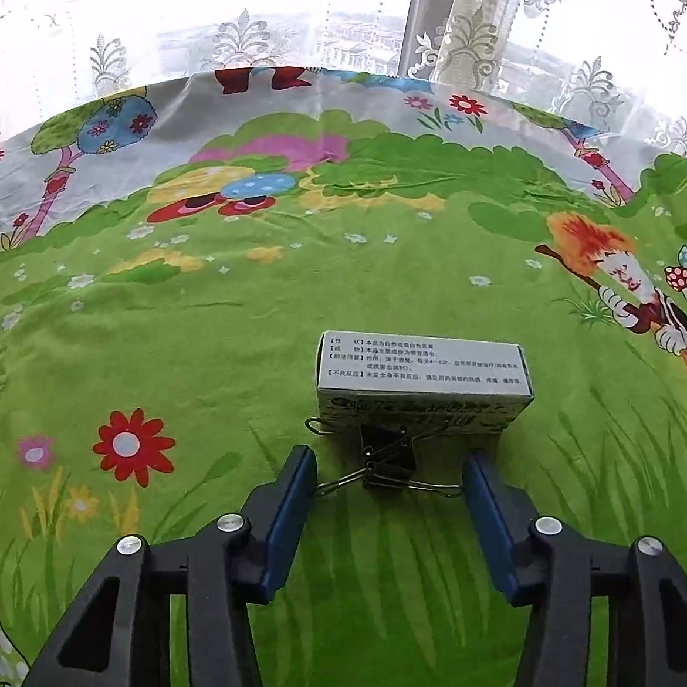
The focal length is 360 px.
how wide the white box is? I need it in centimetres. Maybe 3 cm.
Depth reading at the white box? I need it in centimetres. 11 cm from the camera.
